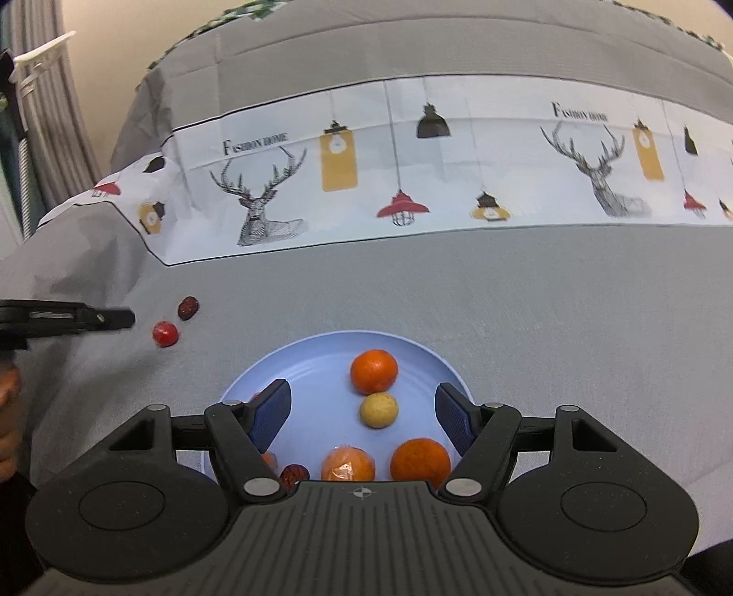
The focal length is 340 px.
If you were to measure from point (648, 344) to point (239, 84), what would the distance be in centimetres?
75.5

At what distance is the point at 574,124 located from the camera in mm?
482

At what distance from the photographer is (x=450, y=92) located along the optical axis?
503 mm

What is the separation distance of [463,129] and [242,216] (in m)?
0.423

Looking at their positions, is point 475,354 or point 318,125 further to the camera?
point 318,125

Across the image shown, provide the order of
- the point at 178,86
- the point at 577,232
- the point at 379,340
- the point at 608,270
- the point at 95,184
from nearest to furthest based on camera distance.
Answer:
1. the point at 379,340
2. the point at 608,270
3. the point at 577,232
4. the point at 178,86
5. the point at 95,184

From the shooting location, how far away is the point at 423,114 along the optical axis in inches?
20.44

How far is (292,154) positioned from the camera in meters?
0.570

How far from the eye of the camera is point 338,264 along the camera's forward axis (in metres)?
0.450

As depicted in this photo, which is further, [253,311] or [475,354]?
[253,311]

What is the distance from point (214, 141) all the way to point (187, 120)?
8.3cm

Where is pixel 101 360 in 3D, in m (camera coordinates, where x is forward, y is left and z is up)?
(0.355, 0.350, -0.071)

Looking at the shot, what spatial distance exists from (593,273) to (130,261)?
0.676 m

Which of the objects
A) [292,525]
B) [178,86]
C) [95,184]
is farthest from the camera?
[95,184]

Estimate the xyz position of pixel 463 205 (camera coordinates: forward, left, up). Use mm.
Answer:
(513, -158, 160)

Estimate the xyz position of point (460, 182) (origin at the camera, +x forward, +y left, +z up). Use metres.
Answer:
(0.527, -0.159, 0.205)

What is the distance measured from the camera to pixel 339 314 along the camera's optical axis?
0.370 m

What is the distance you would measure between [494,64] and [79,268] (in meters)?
0.757

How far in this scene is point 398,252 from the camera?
0.452 meters

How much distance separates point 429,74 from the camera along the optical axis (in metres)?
0.499

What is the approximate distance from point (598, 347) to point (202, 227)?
2.150 feet

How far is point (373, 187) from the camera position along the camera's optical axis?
0.548m

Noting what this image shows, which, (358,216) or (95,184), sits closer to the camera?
(358,216)
